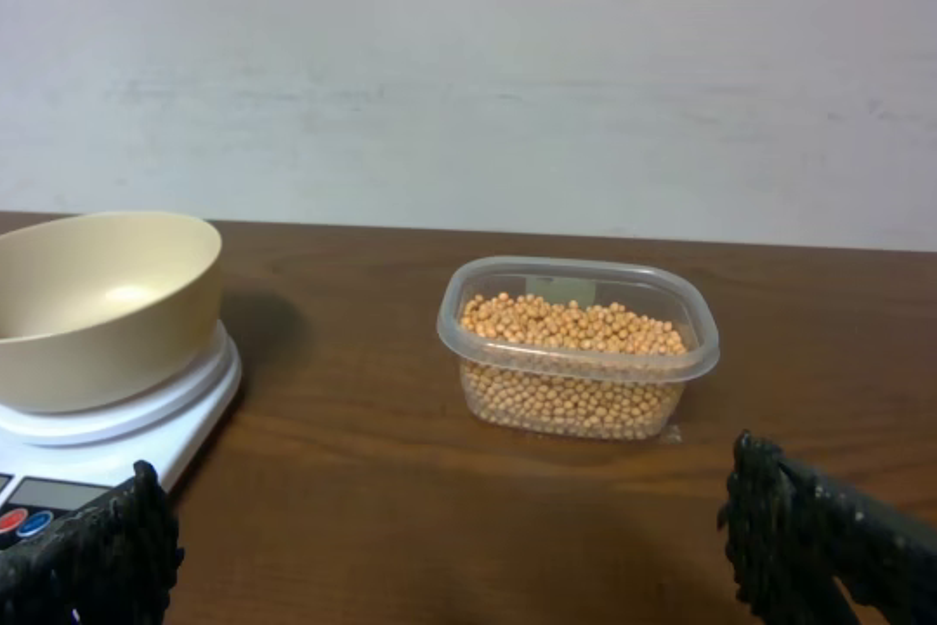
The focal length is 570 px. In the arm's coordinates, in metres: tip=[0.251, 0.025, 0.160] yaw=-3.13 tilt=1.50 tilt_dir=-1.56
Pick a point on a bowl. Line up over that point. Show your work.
Bowl: at (63, 313)
Where the gripper would land: below the image
Gap right in the image ~ -0.259 m
Gap up in the image ~ 0.272 m
Image right, in the arm's axes = (cos(yaw), sin(yaw)) = (cos(-3.13), sin(-3.13)) = (-1.000, -0.012)
Image up, in the arm's axes = (-sin(yaw), cos(yaw)) = (0.012, -1.000)
Move = gap right * image right + gap up * image up = -0.259 * (-1.000, -0.012) + 0.272 * (0.012, -1.000) = (0.262, -0.269) m
Target = tip + move = (0.251, 0.025) + (0.262, -0.269) = (0.513, -0.244) m
Length of the move = sqrt(0.262**2 + (-0.269)**2) = 0.376 m
Lined up before moving (within 0.02 m)? 0.376 >= 0.02, so no
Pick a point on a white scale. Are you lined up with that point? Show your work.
White scale: at (9, 467)
Where the gripper would land: below the image
Gap right in the image ~ -0.230 m
Gap up in the image ~ 0.156 m
Image right, in the arm's axes = (cos(yaw), sin(yaw)) = (cos(-3.13), sin(-3.13)) = (-1.000, -0.012)
Image up, in the arm's axes = (-sin(yaw), cos(yaw)) = (0.012, -1.000)
Move = gap right * image right + gap up * image up = -0.230 * (-1.000, -0.012) + 0.156 * (0.012, -1.000) = (0.232, -0.153) m
Target = tip + move = (0.251, 0.025) + (0.232, -0.153) = (0.483, -0.128) m
Length of the move = sqrt(0.232**2 + (-0.153)**2) = 0.278 m
Lined up (within 0.02 m)? 0.278 >= 0.02, so no
